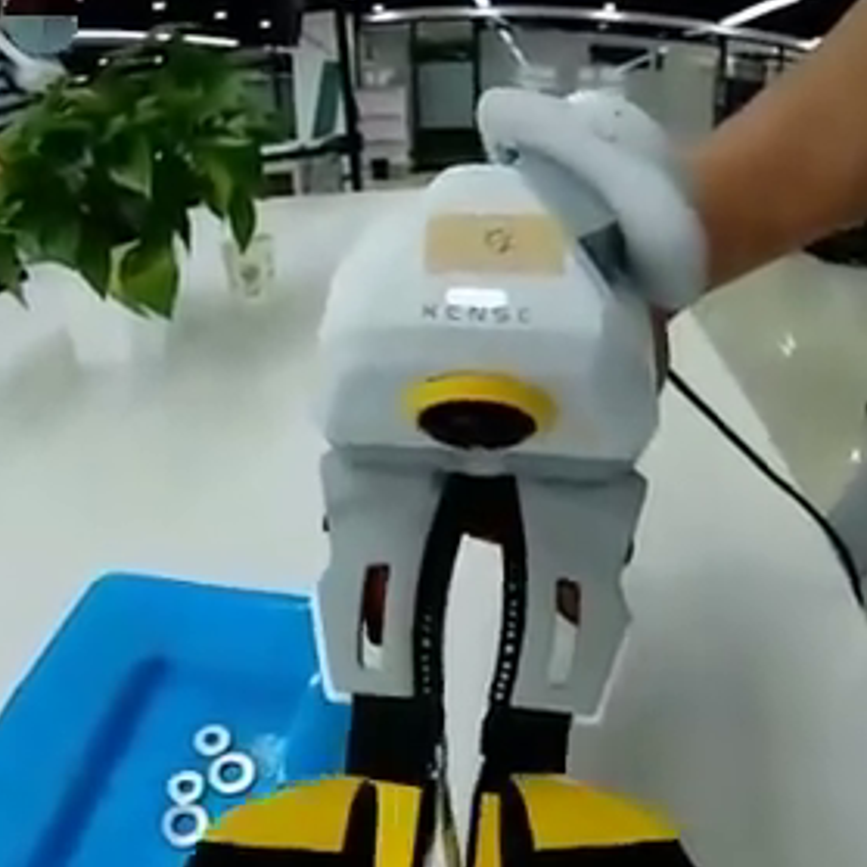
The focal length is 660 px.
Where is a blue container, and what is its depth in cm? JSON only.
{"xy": [41, 846], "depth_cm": 19.6}
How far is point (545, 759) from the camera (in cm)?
15.0
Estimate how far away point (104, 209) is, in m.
0.499
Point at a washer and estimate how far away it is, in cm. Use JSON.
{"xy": [237, 769], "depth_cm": 24.0}
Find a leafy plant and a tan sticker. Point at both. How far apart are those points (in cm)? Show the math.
Leafy plant: at (113, 156), depth ≈ 45.7 cm
Tan sticker: at (464, 240), depth ≈ 11.4 cm
Difference across the image ≈ 36.0 cm
Depth difference = 45.7 − 11.4 = 34.3 cm
Straight-line distance = √(difference across the image² + depth difference²) = √(36.0² + 34.3²) = 49.7 cm
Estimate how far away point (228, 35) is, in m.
4.191
